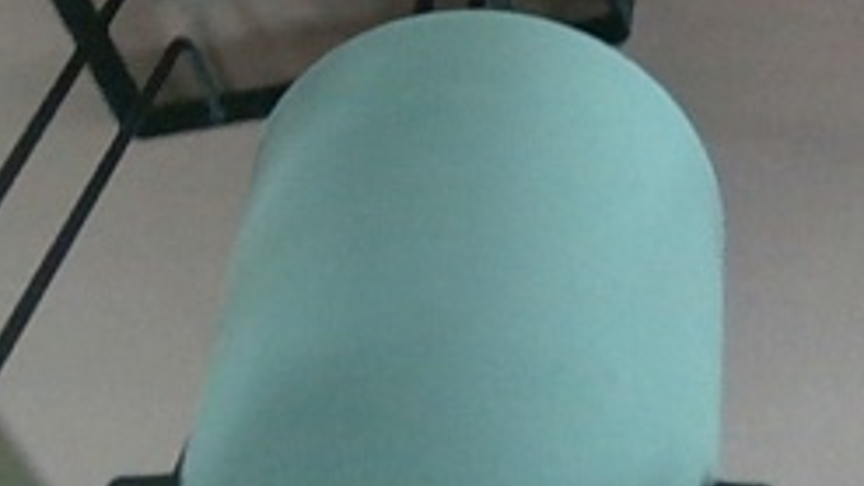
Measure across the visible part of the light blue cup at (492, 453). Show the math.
Physical size: about 5.6 cm
Edge pixels: (194, 437), (715, 465)
Apparent size = sqrt((715 - 194)^2 + (465 - 437)^2) = 522 px
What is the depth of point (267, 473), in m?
0.133
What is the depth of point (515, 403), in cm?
13.4
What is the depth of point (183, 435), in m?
0.405
